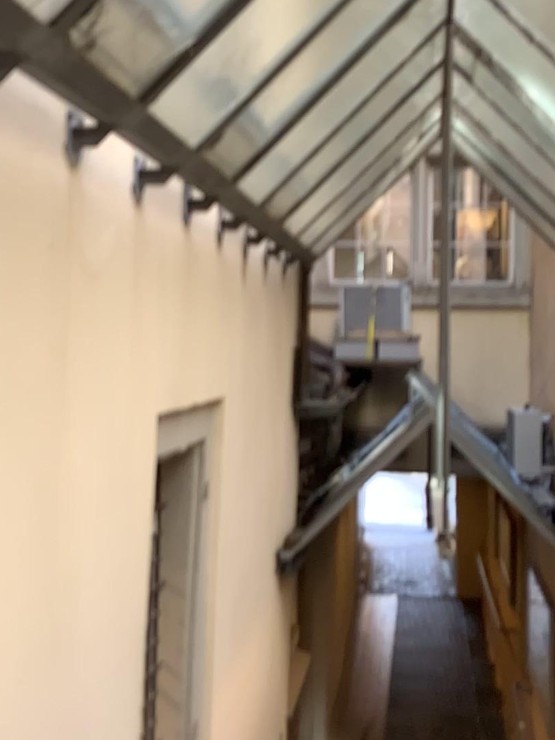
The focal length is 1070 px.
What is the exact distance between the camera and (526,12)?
10.2 feet

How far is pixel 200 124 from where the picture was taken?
3043 mm

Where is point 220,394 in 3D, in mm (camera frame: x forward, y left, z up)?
(4514, 237, -104)

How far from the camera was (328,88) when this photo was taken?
3.62 m

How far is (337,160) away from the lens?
435 cm

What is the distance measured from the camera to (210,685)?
4771 mm

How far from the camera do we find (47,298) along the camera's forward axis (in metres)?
2.49

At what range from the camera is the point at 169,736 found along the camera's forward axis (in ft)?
14.2

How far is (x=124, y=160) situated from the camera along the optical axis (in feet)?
9.61

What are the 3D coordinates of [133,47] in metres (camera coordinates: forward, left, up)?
(2.26, 0.31, 0.68)

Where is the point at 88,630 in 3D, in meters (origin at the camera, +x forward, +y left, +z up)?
(2.88, 0.50, -0.68)

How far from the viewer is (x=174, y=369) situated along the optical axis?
378cm
